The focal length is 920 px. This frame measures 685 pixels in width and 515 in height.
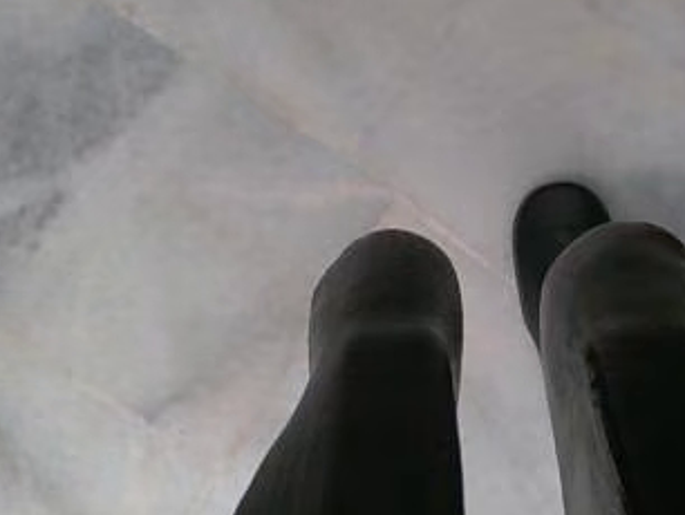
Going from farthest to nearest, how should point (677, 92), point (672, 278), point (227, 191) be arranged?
point (227, 191) → point (677, 92) → point (672, 278)

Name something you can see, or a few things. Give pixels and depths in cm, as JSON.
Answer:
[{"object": "pale marble floor", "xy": [52, 39], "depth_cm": 62.5}]

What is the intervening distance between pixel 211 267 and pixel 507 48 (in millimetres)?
245

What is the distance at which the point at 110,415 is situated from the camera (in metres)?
0.659

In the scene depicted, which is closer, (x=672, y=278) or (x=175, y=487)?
(x=672, y=278)

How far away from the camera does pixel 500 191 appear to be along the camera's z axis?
58.1cm

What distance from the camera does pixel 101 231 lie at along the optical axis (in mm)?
640

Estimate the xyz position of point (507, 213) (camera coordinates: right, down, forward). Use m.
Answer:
(0.107, -0.028, 0.583)

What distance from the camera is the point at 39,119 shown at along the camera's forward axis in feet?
2.086

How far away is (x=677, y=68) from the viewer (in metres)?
0.549

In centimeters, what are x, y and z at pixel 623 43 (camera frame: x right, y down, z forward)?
(17.6, -13.4, 55.3)

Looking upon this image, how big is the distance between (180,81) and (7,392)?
0.256 meters

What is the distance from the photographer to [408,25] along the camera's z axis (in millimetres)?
578

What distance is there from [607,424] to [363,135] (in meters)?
0.535

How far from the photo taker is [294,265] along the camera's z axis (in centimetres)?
61.6

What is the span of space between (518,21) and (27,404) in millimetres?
432

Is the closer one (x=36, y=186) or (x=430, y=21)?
(x=430, y=21)

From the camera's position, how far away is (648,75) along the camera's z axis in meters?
0.553
